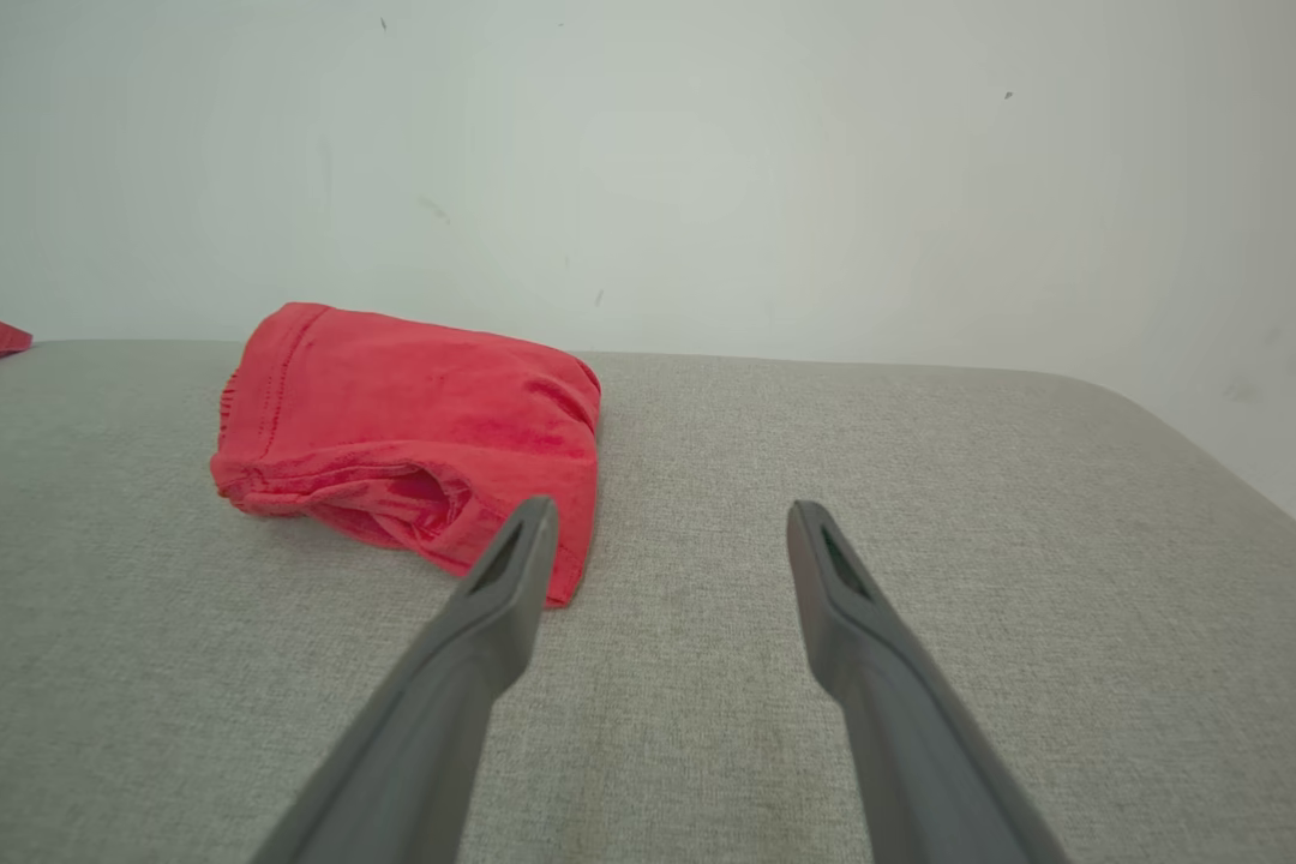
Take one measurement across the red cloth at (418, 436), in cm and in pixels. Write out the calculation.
True size ~ 15.3 cm
Opposite edges: (232, 379), (595, 490)
Size in pixels = sqrt((595 - 232)**2 + (490 - 379)**2) = 380 px
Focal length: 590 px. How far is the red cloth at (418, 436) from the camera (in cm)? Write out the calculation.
Depth = focal length * true size / size in pixels = 590 * 15.3 / 380 = 23.8 cm
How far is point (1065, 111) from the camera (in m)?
0.52
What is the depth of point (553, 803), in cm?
16.9
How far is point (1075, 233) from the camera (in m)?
0.57
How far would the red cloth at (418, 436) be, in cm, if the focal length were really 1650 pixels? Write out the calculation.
Depth = focal length * true size / size in pixels = 1650 * 15.3 / 380 = 66.4 cm
